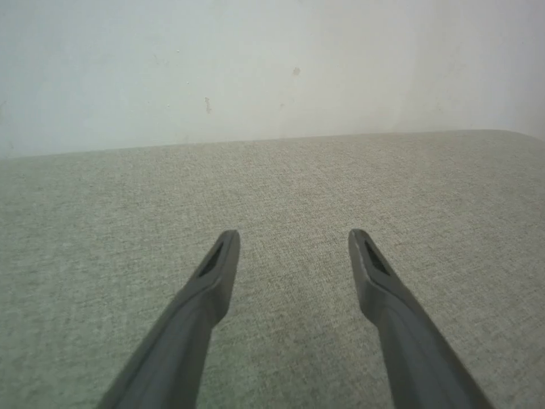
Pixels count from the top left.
Tell me how far into the scene the spot at pixel (242, 165) sits, measured from the camera.

~24.4 cm.

what is distance of the white wall @ (283, 68) to the camera

~38.8 cm.

In this picture, how far from the camera is the spot at pixel (446, 119)?

~54.6 cm.

Who's farther from the camera here, the spot at pixel (407, 34) or the spot at pixel (167, 64)?

The spot at pixel (407, 34).

